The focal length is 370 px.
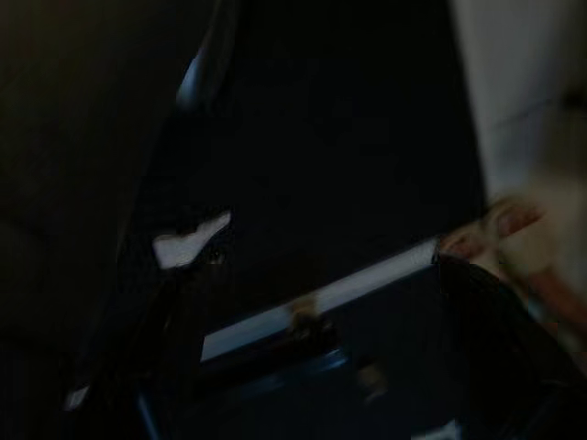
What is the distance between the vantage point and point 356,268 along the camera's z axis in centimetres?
48.6

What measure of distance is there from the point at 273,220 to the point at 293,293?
0.349 ft

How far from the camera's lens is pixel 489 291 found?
8.6 centimetres

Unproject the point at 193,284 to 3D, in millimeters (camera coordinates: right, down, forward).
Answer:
(-25, 17, 91)

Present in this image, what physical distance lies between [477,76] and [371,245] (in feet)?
0.787

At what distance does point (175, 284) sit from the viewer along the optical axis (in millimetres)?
88

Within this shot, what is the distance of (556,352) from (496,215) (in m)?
0.496

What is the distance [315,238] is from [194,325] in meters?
0.375

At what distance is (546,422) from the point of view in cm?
6.6

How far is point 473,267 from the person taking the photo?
3.72 inches

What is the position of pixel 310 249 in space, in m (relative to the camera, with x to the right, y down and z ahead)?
(0.021, 0.042, 0.464)

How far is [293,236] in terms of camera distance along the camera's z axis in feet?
1.480

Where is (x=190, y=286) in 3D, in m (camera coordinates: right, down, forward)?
(-0.025, 0.017, 0.090)

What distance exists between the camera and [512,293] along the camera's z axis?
0.086m

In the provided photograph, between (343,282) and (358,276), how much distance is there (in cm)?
2.2

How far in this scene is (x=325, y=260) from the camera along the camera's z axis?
47.3 cm

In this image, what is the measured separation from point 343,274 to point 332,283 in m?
0.022

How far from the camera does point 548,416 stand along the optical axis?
2.60 inches
